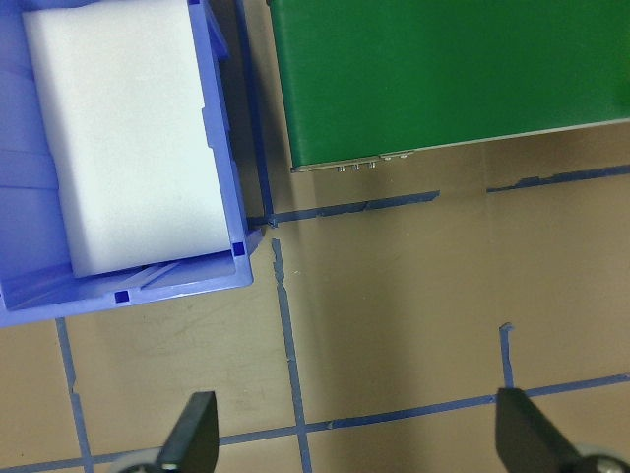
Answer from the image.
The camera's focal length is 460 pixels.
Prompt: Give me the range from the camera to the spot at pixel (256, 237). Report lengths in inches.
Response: 17.7 inches.

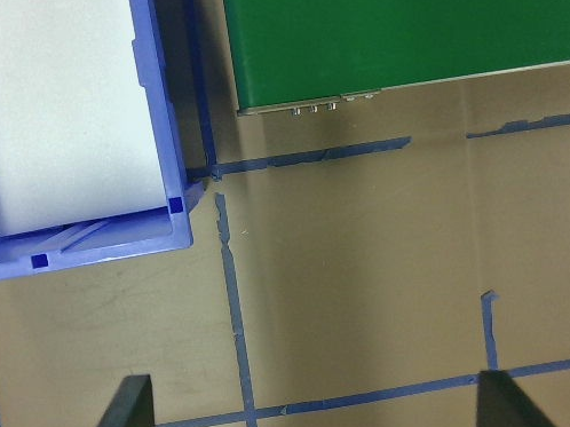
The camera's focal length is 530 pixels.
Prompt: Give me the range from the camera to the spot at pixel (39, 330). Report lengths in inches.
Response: 19.6 inches.

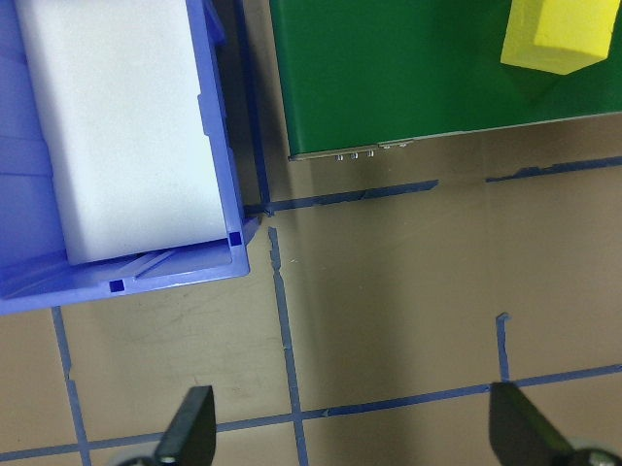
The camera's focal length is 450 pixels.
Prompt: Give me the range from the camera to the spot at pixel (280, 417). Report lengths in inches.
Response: 20.1 inches.

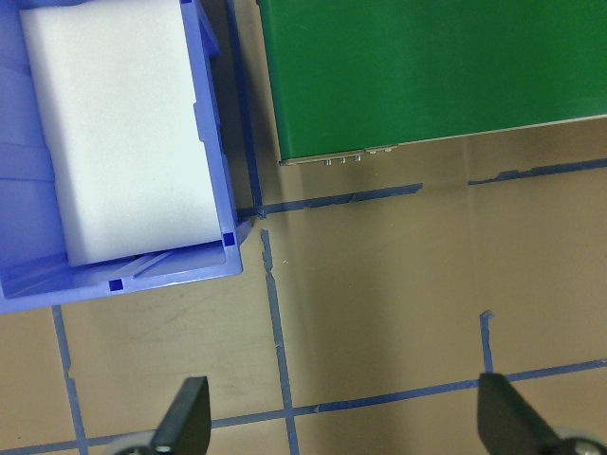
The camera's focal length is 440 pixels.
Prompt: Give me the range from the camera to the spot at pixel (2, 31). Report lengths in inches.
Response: 15.8 inches.

